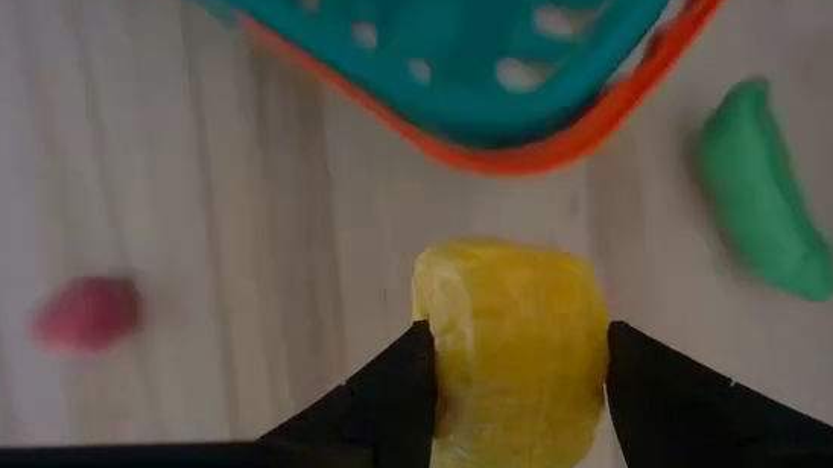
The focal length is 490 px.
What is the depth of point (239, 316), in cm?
21.1
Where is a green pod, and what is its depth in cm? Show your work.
Position in the image: (782, 248)
Opposite edges: (722, 101), (797, 294)
Apparent size = √((797 − 722)² + (294 − 101)²) = 207 px
True size ≈ 8.7 cm
Distance from the camera = focal length × true size / apparent size = 490 × 8.7 / 207 = 20.6 cm
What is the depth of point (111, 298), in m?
0.196
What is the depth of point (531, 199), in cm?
21.7
